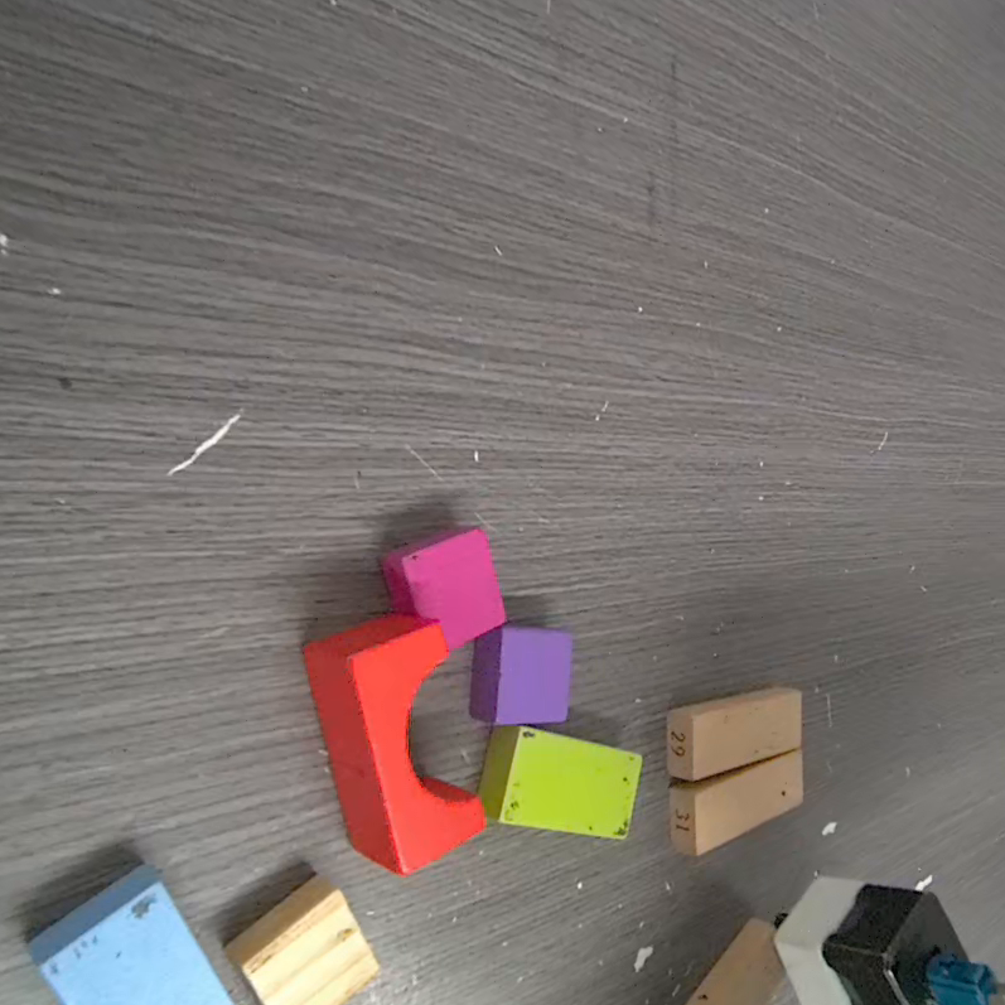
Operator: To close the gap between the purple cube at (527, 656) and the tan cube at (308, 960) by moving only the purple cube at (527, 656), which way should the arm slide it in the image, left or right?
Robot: left
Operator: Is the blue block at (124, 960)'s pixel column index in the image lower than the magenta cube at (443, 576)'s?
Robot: yes
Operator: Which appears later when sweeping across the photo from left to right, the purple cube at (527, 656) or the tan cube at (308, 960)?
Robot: the purple cube
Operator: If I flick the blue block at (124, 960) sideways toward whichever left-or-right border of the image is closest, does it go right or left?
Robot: left
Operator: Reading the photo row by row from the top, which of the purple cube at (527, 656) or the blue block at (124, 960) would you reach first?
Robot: the purple cube
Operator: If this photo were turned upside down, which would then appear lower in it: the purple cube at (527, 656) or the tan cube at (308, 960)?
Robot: the purple cube
